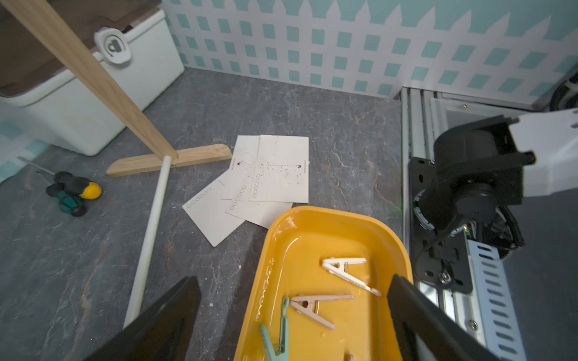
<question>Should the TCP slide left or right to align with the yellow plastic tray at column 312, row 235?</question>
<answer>Right</answer>
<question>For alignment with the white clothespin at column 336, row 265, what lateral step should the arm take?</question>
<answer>Right: 6.2 cm</answer>
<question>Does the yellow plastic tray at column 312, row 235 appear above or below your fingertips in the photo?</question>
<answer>Above</answer>
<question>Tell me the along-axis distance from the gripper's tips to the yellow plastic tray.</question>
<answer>16.9 cm</answer>
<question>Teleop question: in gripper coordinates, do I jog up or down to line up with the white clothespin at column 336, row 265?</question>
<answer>Down</answer>
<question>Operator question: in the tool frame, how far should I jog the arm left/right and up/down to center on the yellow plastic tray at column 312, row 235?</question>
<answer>Right: 3.0 cm, down: 12.3 cm</answer>
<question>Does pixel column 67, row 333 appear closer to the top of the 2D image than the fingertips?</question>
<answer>No</answer>
